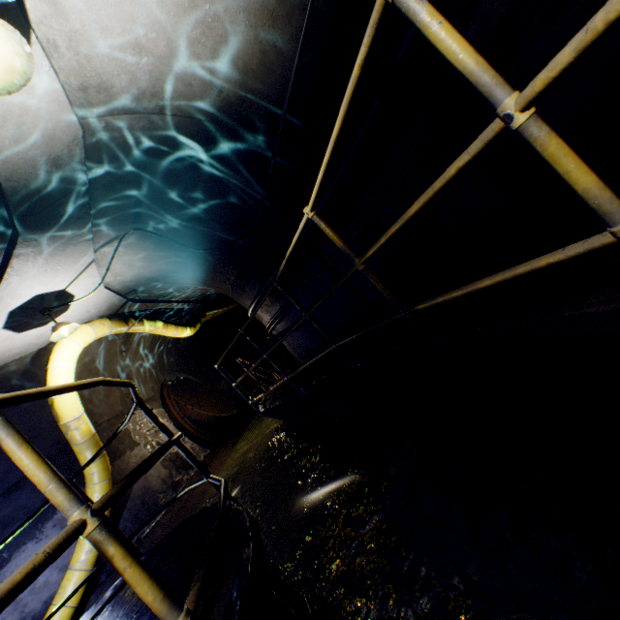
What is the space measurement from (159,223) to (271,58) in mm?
3130

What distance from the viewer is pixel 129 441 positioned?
7.76m

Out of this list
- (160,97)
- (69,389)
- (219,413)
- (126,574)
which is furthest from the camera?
(219,413)

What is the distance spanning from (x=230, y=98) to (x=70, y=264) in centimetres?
347

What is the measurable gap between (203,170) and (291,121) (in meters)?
1.53

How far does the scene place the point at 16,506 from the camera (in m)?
5.80

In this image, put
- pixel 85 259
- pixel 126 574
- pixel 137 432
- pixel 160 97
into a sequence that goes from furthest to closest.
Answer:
pixel 137 432 > pixel 85 259 > pixel 160 97 > pixel 126 574

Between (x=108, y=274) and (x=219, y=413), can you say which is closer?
(x=108, y=274)

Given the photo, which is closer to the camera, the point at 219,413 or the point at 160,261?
the point at 160,261

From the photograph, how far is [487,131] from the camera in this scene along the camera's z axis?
3.08 ft

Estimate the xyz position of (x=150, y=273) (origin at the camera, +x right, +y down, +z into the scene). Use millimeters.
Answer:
(-3277, -747, 6375)

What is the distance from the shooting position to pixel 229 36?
9.20 ft

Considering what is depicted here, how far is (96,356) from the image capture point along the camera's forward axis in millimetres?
7516

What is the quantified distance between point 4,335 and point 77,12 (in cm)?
467

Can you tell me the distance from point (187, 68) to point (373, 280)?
292 cm

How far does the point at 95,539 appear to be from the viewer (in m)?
0.97

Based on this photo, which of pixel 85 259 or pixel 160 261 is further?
pixel 160 261

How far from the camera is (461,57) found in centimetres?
85

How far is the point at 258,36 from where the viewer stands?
2760 millimetres

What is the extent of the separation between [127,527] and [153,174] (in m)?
7.03

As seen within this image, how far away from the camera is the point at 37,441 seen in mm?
6273

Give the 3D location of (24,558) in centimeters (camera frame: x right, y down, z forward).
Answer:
(-514, 448, 559)

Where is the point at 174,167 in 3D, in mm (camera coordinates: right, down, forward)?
(-1827, -1932, 4191)
